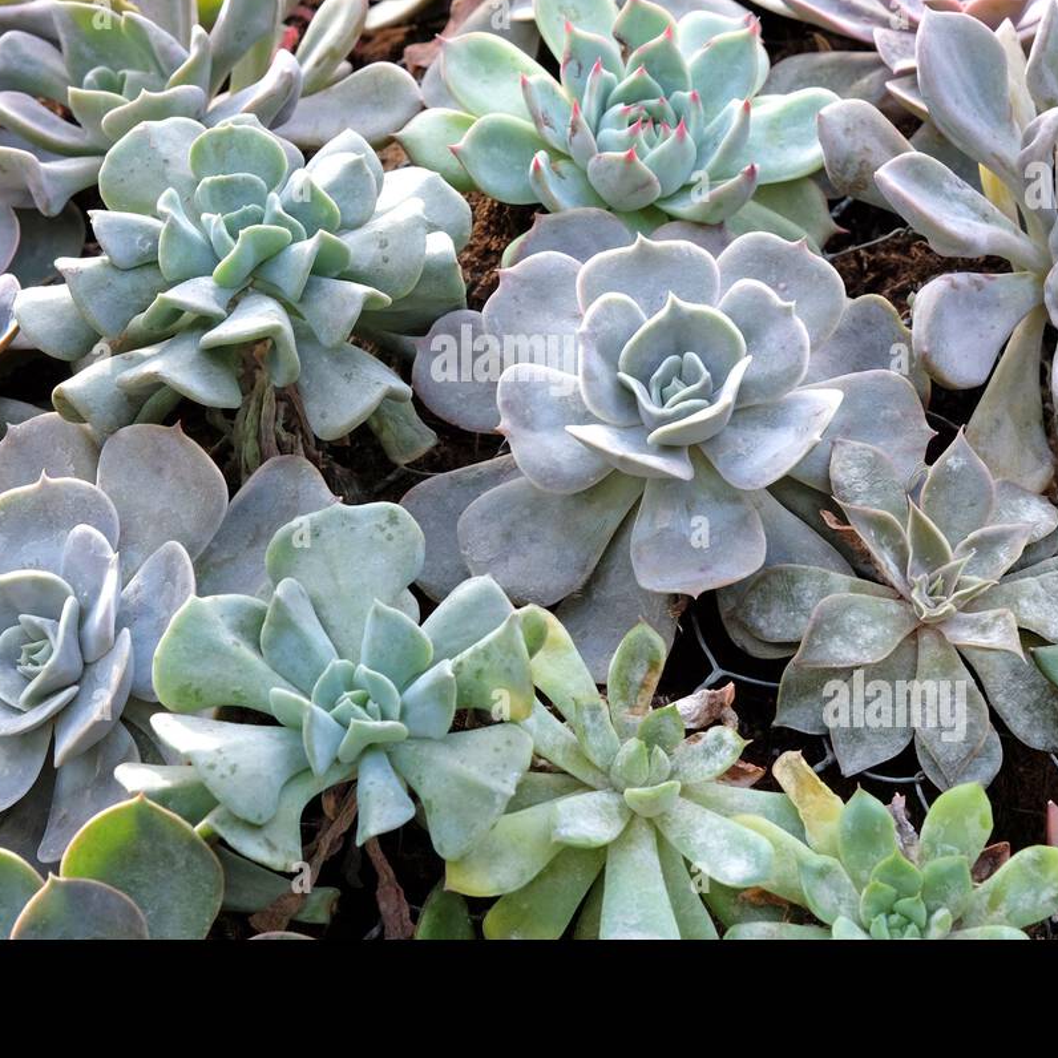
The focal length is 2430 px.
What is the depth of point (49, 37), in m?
0.77
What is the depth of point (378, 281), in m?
0.66
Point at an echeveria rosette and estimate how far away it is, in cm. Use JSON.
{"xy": [653, 419], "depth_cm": 64.1}
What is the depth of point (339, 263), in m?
0.66
